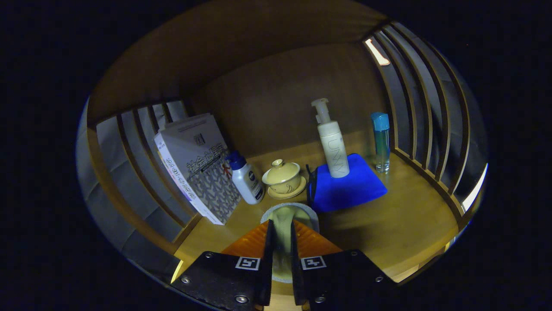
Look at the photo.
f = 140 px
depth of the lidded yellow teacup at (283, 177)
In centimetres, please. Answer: 26.2 centimeters.
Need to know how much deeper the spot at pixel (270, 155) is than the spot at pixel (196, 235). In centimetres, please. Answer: 14.3 centimeters.
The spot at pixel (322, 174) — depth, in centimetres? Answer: 30.2 centimeters.
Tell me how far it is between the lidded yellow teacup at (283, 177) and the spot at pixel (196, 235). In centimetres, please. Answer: 25.3 centimeters.
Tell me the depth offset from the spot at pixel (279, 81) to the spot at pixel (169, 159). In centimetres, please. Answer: -9.1 centimeters.
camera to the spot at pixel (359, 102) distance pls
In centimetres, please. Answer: 27.2 centimeters.
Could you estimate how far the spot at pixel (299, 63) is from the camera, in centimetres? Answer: 25.0 centimeters.
